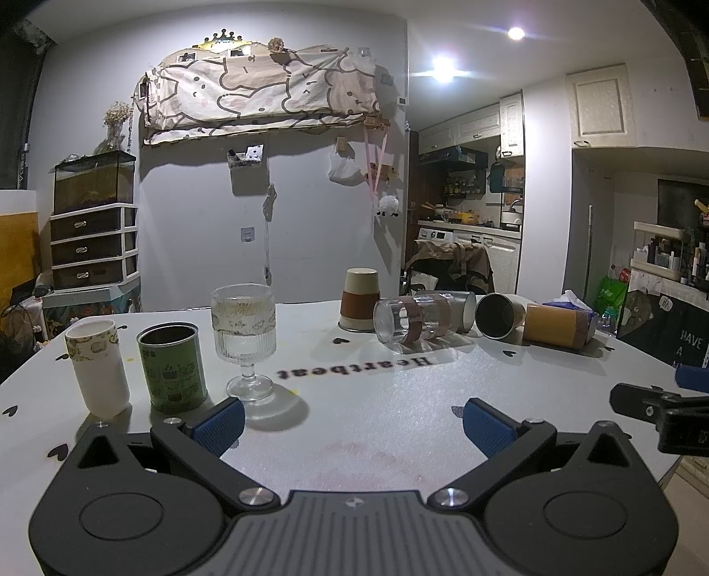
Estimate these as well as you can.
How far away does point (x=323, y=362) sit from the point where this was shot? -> about 46 cm
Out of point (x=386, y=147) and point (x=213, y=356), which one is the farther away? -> point (x=386, y=147)
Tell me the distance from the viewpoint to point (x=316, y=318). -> about 64 cm
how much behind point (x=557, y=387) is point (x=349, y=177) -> about 86 cm
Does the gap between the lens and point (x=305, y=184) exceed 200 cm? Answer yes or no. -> no
